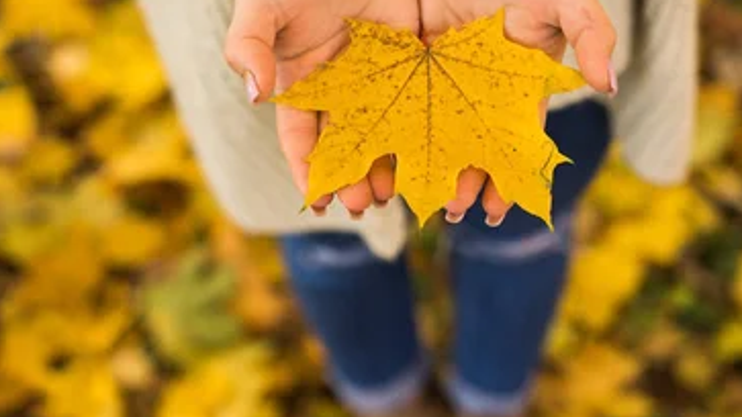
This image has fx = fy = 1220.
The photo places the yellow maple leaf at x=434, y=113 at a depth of 69.4 cm.
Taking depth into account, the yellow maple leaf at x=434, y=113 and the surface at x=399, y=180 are 4.6 cm apart.
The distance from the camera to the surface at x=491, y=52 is 68.0 cm.
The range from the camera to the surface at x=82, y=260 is 139.2 cm.
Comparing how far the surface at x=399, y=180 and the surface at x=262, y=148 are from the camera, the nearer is the surface at x=399, y=180.
